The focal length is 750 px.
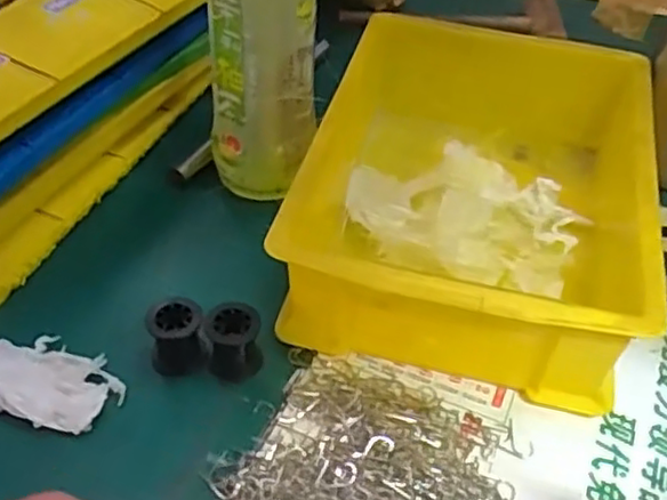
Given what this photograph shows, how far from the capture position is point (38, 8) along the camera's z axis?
0.456m

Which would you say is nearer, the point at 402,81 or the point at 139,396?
the point at 139,396

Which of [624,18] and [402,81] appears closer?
[402,81]

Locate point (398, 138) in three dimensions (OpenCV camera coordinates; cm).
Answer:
(4.7, -8.1, 54.8)

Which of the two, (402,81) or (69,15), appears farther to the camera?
(402,81)

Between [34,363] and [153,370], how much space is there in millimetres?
57

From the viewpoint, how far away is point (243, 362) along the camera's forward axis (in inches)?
14.94

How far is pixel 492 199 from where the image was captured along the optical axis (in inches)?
17.33

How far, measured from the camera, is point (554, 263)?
0.419 m

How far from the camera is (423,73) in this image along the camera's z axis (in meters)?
0.499

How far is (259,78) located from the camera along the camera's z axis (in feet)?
1.339

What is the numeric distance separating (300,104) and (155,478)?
0.218 meters

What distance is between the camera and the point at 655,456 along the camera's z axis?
1.169ft

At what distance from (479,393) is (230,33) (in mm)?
227

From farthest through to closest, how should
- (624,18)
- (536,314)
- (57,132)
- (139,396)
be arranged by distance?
(624,18) → (57,132) → (139,396) → (536,314)

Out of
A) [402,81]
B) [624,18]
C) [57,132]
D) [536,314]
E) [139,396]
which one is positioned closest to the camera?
[536,314]

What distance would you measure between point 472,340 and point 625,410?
3.42 inches

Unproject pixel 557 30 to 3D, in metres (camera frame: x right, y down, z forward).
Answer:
(0.177, -0.173, 0.597)

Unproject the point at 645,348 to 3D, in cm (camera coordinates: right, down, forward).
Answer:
(16.6, 5.2, 40.0)

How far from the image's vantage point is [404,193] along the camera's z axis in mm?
457

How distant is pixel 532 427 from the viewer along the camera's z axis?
36.6 centimetres

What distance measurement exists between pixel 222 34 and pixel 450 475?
0.252 metres

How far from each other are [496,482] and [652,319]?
9.9cm
